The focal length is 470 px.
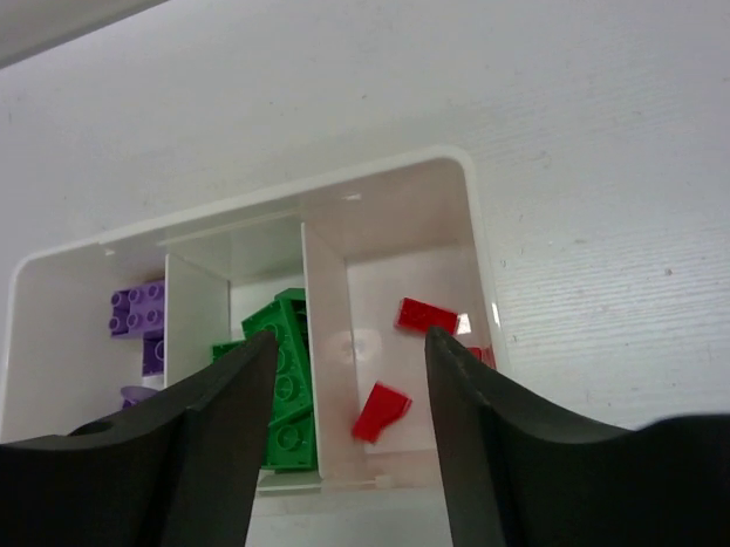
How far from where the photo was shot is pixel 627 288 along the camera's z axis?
9.82 inches

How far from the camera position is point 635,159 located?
0.265 metres

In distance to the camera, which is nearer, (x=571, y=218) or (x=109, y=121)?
(x=571, y=218)

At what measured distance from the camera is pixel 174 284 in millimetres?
262

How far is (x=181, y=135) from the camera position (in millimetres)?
377

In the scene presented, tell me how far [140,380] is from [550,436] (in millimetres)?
324

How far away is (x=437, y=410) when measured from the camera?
12.4 cm

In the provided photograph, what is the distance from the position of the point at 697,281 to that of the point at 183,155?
1.181ft

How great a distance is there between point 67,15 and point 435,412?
53.4 cm

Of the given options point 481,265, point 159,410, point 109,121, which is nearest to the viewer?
point 159,410

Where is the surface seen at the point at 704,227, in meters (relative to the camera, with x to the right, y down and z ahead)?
(0.182, -0.025, 0.245)

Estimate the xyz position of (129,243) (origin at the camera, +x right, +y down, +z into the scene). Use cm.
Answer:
(-12.7, -1.6, 24.9)

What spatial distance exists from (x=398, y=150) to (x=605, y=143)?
0.413 ft

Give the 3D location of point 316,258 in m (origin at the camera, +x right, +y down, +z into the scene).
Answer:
(-0.026, -0.008, 0.248)

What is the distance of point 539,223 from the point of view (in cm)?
27.2

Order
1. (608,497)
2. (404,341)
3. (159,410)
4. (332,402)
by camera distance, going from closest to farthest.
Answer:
(608,497) < (159,410) < (332,402) < (404,341)

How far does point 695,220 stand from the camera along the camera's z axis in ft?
0.811

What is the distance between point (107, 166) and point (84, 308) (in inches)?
6.17

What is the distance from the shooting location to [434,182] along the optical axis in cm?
21.5

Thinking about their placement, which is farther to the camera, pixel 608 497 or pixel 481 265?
pixel 481 265

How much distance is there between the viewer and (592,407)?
241 mm

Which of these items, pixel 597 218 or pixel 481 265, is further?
pixel 597 218

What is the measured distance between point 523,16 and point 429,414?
10.45 inches
